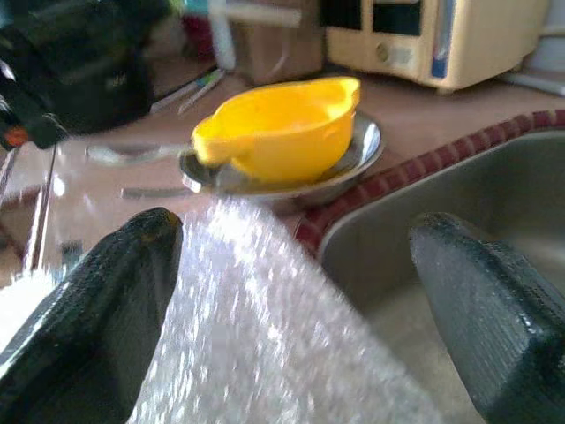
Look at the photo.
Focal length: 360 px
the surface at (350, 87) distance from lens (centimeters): 28.7
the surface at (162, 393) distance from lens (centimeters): 13.7
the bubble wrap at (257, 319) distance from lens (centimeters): 16.0
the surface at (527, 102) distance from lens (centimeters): 34.7
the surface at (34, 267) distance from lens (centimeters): 26.0
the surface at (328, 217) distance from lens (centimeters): 25.9
